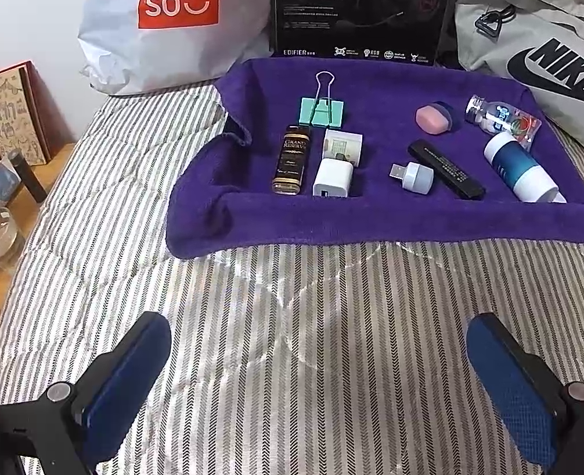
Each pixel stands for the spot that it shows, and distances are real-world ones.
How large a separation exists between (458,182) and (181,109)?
0.298 m

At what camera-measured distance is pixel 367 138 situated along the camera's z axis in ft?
1.057

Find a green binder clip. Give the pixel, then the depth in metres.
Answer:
(321,109), 0.327 metres

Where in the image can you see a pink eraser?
[432, 118]

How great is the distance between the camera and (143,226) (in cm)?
27.9

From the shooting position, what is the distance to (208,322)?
0.756ft

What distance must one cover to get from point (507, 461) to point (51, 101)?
0.842 meters

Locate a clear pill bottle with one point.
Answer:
[501, 115]

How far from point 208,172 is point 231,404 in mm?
160

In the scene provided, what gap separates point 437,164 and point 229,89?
21.1 centimetres

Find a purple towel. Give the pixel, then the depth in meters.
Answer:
(382, 217), 0.240 meters

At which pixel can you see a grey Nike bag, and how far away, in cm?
[574, 65], 26.9 cm

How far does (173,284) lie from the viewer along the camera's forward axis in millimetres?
248

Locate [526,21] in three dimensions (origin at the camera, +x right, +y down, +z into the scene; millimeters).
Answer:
(276, -253, 297)

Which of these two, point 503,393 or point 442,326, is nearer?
point 503,393

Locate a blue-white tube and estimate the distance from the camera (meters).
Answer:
(519, 167), 0.258 meters

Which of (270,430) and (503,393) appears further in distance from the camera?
(270,430)

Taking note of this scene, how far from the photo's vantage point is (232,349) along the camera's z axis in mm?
220

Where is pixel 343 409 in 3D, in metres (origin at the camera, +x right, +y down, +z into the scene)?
(0.029, 0.103, 0.194)

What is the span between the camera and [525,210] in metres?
0.231

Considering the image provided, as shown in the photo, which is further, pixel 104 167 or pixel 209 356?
pixel 104 167

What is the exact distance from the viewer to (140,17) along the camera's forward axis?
0.972ft

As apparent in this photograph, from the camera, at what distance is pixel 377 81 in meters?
0.357
